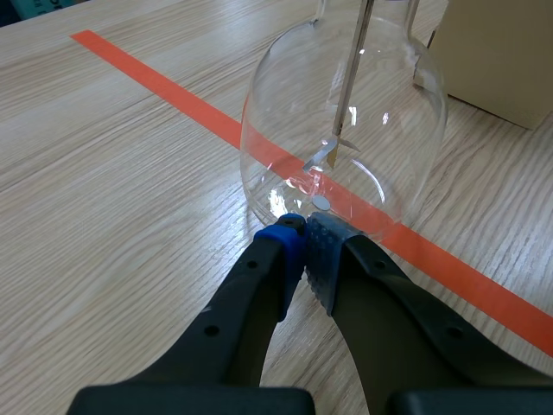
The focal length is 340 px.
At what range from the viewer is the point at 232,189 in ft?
0.672

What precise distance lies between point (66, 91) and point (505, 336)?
0.329 meters

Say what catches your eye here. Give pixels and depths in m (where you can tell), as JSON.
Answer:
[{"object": "cardboard box", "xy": [501, 52], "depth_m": 0.231}, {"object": "thin rod", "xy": [354, 70]}]

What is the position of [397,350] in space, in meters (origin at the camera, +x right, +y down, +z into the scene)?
(0.027, 0.031, 0.076)

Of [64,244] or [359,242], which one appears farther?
[64,244]

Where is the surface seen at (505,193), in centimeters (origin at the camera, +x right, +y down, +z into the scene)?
(14.1, -1.3, 21.0)

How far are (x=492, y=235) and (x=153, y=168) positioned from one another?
0.205 m

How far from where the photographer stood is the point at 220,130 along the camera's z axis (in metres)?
0.238

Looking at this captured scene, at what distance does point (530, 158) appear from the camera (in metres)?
0.230

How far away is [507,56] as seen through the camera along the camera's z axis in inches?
9.06

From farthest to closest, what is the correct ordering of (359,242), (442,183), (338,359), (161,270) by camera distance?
(442,183)
(161,270)
(338,359)
(359,242)

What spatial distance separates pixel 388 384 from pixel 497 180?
0.188m

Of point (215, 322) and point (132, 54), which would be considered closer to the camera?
point (215, 322)

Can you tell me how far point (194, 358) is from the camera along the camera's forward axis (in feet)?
0.197

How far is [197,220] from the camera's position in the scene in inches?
7.49

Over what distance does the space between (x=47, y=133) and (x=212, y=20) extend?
20.2cm

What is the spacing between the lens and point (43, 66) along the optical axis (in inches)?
11.13

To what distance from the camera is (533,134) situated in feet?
0.807
